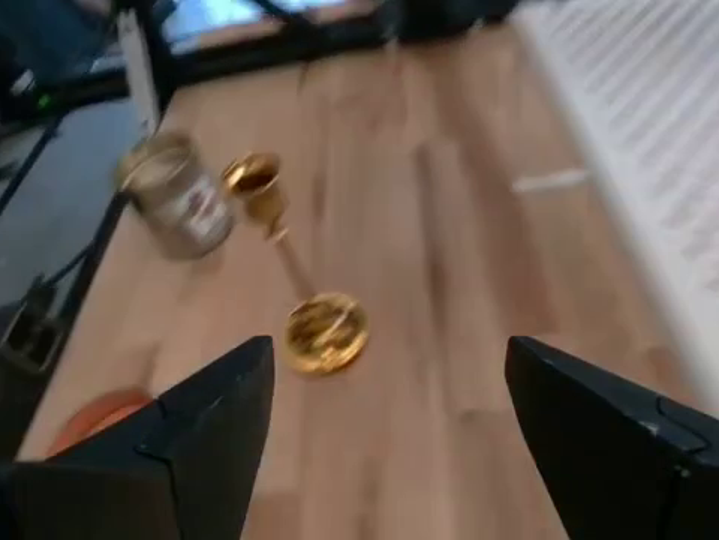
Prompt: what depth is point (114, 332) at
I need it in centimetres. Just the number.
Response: 41.6

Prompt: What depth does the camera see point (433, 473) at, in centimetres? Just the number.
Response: 29.3

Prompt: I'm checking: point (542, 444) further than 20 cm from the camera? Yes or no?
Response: No

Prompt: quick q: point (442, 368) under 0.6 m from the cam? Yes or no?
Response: Yes

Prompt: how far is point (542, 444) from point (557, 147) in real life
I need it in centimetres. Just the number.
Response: 41.4

